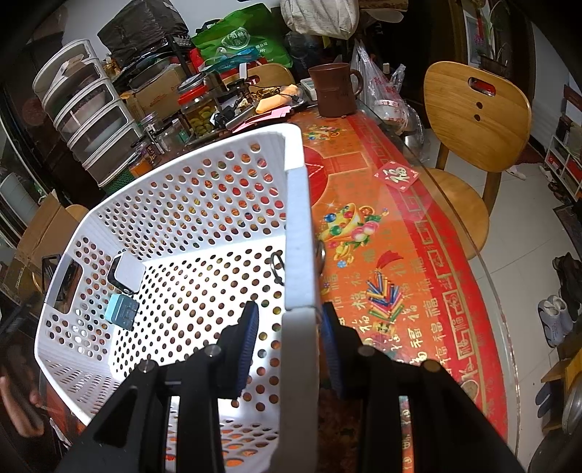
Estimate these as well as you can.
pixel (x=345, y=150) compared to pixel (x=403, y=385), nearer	Pixel (x=403, y=385).
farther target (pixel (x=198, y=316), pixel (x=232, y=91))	Pixel (x=232, y=91).
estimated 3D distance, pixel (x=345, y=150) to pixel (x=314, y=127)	12.3cm.
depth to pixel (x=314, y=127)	40.1cm.
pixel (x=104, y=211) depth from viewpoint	21.3cm.
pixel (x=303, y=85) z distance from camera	54.6cm.
